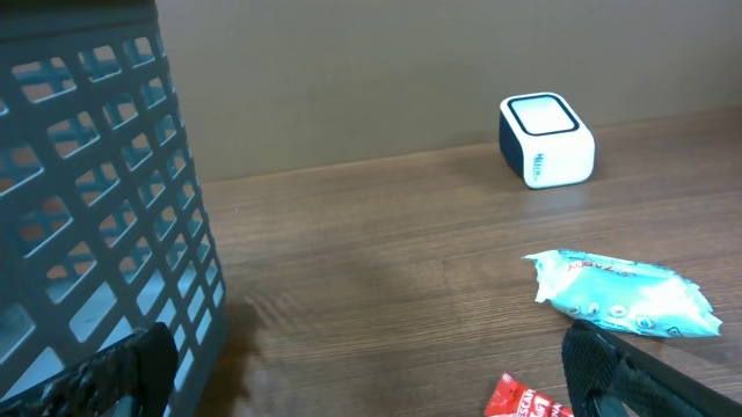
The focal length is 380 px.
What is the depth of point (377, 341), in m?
0.306
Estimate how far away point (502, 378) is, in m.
0.261
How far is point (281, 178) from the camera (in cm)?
59.9
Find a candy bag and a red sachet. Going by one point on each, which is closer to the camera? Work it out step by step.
Candy bag: at (632, 295), depth ~ 27.4 cm
Red sachet: at (511, 399), depth ~ 24.5 cm
Comparison: 24.5 < 27.4
Closer: red sachet
